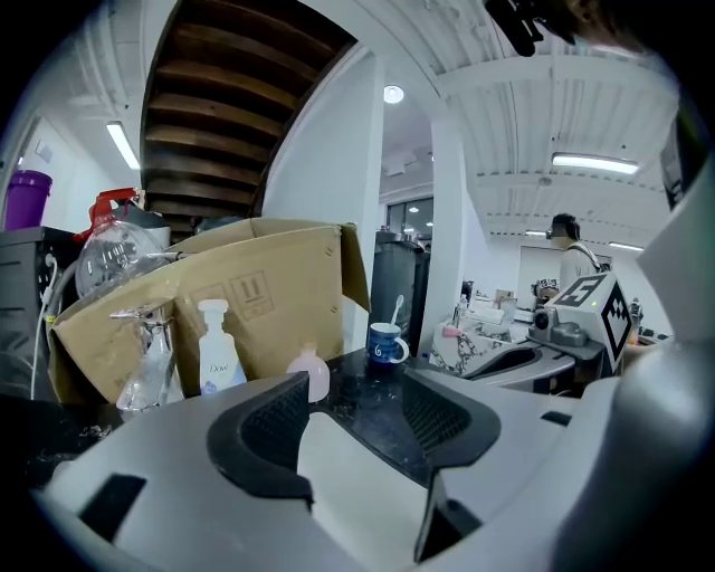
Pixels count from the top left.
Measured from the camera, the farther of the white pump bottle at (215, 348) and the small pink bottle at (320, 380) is the small pink bottle.
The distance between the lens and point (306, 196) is 1.090 metres.
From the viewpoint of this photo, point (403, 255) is 1.101 metres away.
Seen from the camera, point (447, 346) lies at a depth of 0.881 metres.
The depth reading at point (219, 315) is 0.182 metres.
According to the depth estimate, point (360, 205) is 0.726 metres from the camera.
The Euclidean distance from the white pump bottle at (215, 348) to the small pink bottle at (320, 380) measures 0.169 metres.
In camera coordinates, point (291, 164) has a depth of 1.353 metres.
